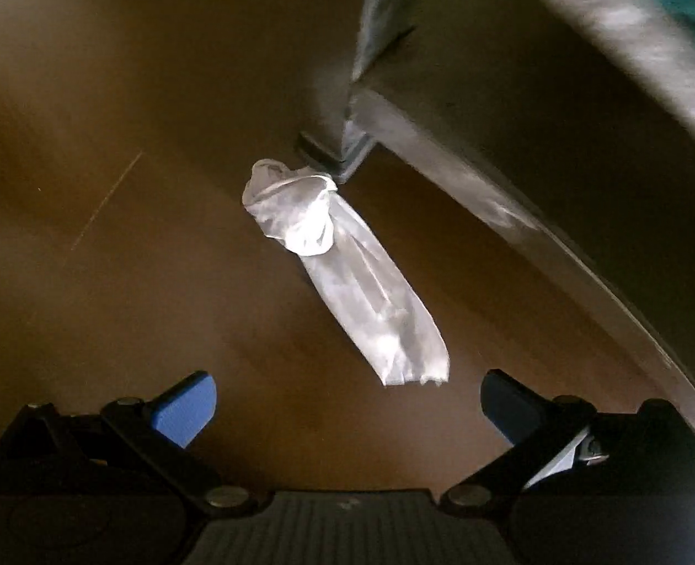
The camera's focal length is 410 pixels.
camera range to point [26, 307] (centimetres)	22.6
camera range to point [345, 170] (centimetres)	22.9
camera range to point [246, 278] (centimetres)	23.7
